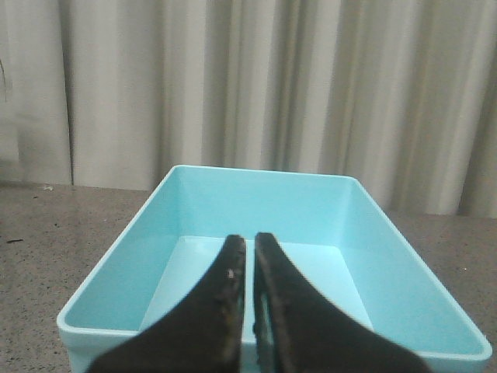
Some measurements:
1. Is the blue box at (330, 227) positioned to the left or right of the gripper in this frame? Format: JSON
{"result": "right"}
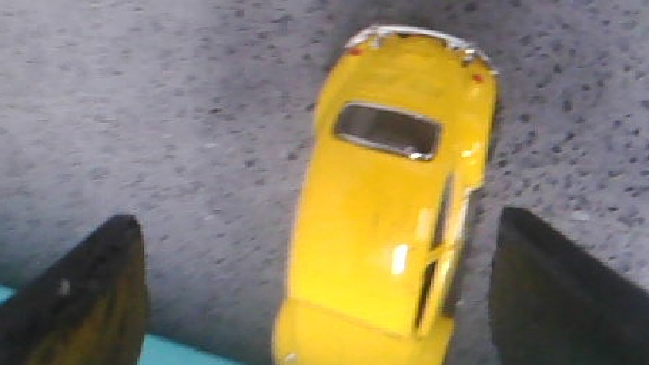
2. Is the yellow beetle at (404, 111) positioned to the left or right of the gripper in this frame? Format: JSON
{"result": "right"}
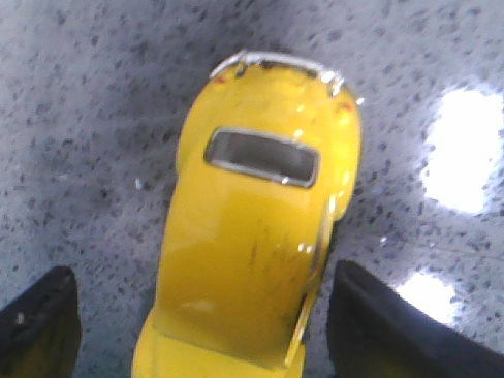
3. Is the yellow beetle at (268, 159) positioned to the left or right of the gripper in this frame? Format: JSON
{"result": "right"}
